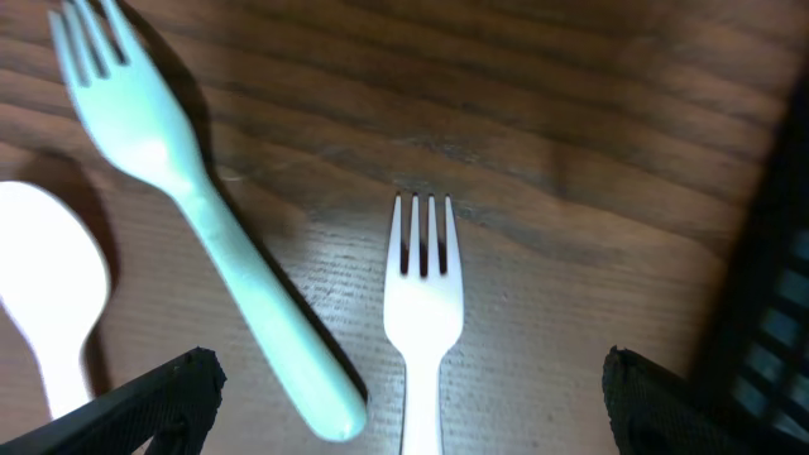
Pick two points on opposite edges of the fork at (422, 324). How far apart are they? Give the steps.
Real size ≈ 2.5 cm
Edge pixels: (384, 324), (462, 324)
Size in pixels = 462 − 384 = 78 px
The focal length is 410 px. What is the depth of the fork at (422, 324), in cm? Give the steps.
Depth = focal length × real size ÷ size in pixels = 410 × 2.5 ÷ 78 = 13.1 cm
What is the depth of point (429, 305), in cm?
13.3
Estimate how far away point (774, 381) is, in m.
0.117
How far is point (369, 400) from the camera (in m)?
0.152
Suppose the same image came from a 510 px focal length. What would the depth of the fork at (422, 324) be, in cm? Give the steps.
Depth = focal length × real size ÷ size in pixels = 510 × 2.5 ÷ 78 = 16.3 cm
